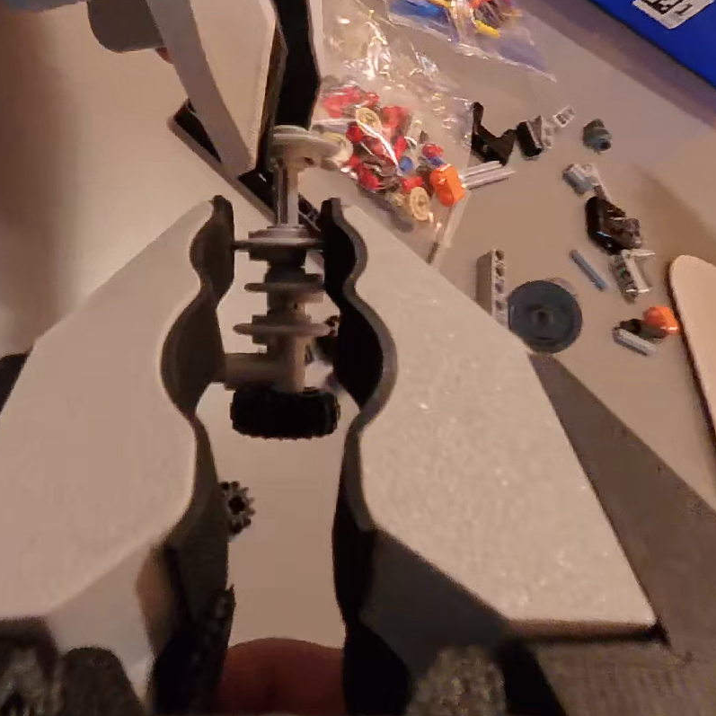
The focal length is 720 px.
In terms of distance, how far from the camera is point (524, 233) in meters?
0.323

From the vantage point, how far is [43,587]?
0.065m

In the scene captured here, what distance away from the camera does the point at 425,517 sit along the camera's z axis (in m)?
0.076

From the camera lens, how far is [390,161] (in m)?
0.270

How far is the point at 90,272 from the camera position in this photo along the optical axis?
189 mm
